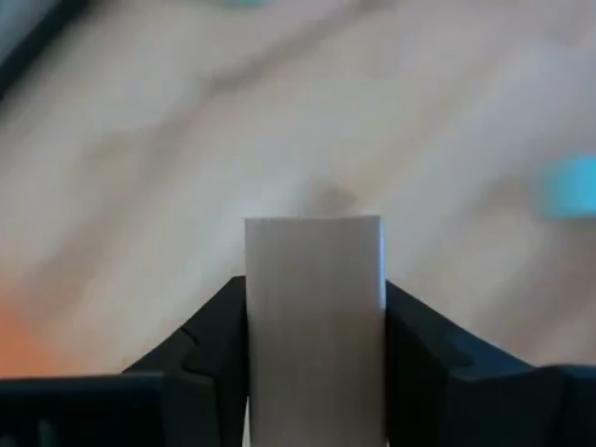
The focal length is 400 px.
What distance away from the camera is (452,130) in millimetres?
257

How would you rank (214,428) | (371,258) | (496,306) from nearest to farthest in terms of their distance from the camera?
(214,428) < (371,258) < (496,306)

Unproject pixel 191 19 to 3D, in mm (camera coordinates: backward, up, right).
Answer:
(-274, 142, -74)

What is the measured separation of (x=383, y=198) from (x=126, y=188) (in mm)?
169

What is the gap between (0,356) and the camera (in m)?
0.256

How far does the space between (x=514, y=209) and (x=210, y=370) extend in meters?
0.238

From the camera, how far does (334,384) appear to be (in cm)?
8.3

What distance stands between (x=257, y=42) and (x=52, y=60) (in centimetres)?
15.0

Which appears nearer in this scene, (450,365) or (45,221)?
(450,365)

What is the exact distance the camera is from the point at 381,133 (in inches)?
10.19

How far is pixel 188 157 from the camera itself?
0.264 meters

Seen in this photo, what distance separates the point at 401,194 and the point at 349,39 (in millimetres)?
107

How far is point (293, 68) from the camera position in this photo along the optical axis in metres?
0.266

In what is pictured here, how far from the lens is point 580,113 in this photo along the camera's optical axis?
0.832ft

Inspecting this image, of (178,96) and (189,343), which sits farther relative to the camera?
(178,96)

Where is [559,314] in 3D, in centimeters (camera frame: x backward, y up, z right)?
(-24.2, -5.3, 14.9)

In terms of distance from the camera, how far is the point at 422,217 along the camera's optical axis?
0.827ft
